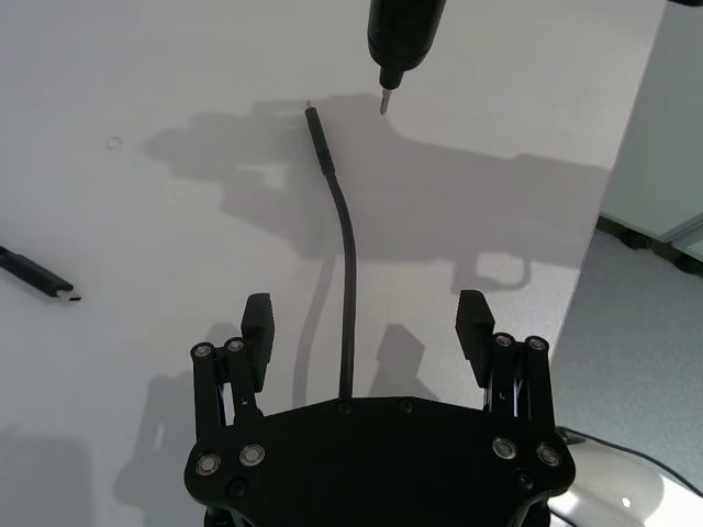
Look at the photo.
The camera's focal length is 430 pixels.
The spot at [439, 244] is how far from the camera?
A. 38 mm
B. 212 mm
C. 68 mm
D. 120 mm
B
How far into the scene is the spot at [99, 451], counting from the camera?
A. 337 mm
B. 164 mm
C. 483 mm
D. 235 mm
B
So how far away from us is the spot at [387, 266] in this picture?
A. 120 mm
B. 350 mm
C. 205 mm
C
